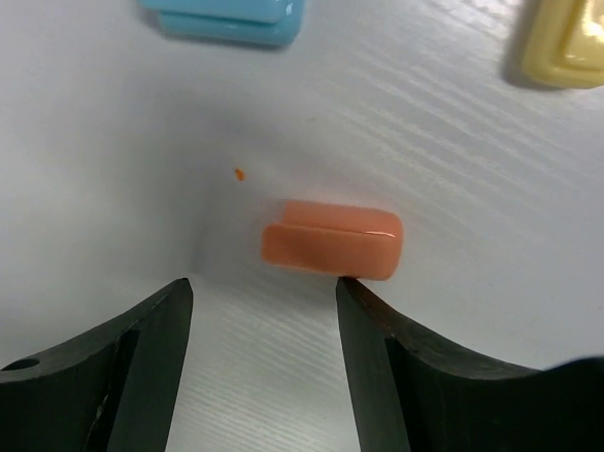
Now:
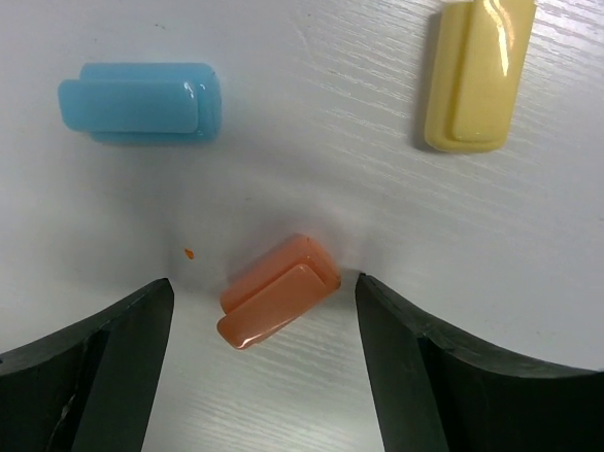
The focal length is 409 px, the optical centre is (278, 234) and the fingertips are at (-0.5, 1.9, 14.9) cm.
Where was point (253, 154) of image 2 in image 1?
[326, 66]
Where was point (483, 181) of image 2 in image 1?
[575, 129]
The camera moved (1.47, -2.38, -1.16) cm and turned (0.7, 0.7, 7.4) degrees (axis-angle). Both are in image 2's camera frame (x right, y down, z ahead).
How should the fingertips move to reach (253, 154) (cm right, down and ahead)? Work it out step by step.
Match in image 1: (326, 66)
Lens distortion: small
With the camera's turn undone = (326, 66) rotated by (-0.7, -0.7, -7.4) degrees = (299, 68)
Parallax in y = 68 - 154 = -86 px
Pixels from centre = 68 - 234 = -166 px
Depth = (focal length * move down - pixels from centre * move ahead) / parallax = (409 * (-2.38) - (-166) * (-1.16)) / (-86) = (-973.42 - 192.56) / (-86) = -1165.98 / (-86) = 13.6 cm
Right of the camera = (x - centre x) * depth / focal length = (253 - 278) * 13.6 / 409 = -0.8 cm
Down from the camera = (y - centre y) * depth / focal length = (154 - 234) * 13.6 / 409 = -2.7 cm
From the fingertips = (right, down, depth) - fingertips = (-0.8, -2.7, 13.6) - (-0.5, 1.9, 14.9) = (-0.3, -4.6, -1.3) cm
Would closing now pinch that exact spot? no
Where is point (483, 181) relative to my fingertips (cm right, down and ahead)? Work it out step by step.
Match in image 1: (575, 129)
Lens distortion: small
With the camera's turn undone = (575, 129) rotated by (-0.7, -0.7, -7.4) degrees = (551, 99)
Parallax in y = 99 - 181 = -82 px
Pixels from centre = 99 - 234 = -135 px
Depth = (focal length * move down - pixels from centre * move ahead) / parallax = (409 * (-2.38) - (-135) * (-1.16)) / (-82) = (-973.42 - 156.6) / (-82) = -1130.02 / (-82) = 13.8 cm
Right of the camera = (x - centre x) * depth / focal length = (483 - 278) * 13.8 / 409 = 6.9 cm
Down from the camera = (y - centre y) * depth / focal length = (181 - 234) * 13.8 / 409 = -1.8 cm
From the fingertips = (right, down, depth) - fingertips = (6.9, -1.8, 13.8) - (-0.5, 1.9, 14.9) = (7.4, -3.7, -1.1) cm
Would closing now pinch that exact spot? no
